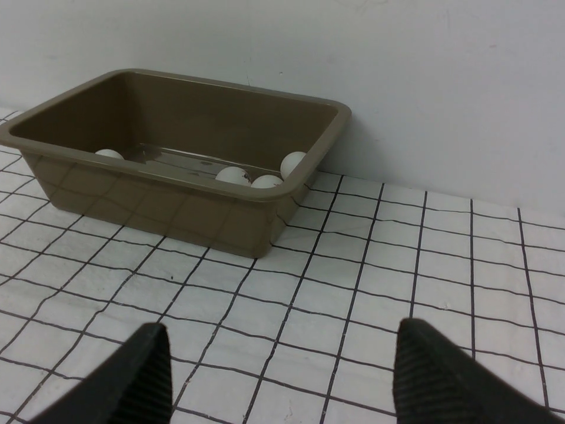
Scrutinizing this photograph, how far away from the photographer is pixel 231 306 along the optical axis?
440 millimetres

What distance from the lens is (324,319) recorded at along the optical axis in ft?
1.418

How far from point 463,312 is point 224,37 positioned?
38.3 centimetres

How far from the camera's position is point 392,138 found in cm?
59.8

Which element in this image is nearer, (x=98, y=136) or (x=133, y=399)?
(x=133, y=399)

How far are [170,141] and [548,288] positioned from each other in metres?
0.449

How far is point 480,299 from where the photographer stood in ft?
1.513

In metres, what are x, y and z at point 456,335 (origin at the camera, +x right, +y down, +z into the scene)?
(0.137, 0.097, 0.424)

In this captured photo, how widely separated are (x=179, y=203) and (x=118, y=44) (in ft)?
0.956

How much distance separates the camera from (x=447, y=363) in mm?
94

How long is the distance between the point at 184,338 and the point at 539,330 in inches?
11.09

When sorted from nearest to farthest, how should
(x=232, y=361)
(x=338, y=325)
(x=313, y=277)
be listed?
(x=232, y=361)
(x=338, y=325)
(x=313, y=277)

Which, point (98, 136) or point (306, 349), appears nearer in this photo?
point (306, 349)

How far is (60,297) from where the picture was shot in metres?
0.440

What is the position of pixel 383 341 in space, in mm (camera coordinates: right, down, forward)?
(78, 101, 415)

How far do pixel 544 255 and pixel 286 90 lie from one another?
1.040 feet

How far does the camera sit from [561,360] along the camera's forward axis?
40.7cm

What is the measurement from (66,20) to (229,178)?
30.9 cm

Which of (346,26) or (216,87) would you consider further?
(216,87)

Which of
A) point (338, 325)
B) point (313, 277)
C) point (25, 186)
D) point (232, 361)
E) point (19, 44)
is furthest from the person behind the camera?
point (19, 44)

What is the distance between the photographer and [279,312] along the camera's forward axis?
0.437 m

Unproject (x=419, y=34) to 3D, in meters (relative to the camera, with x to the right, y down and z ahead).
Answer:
(0.133, -0.173, 0.529)

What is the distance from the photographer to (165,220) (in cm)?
49.7
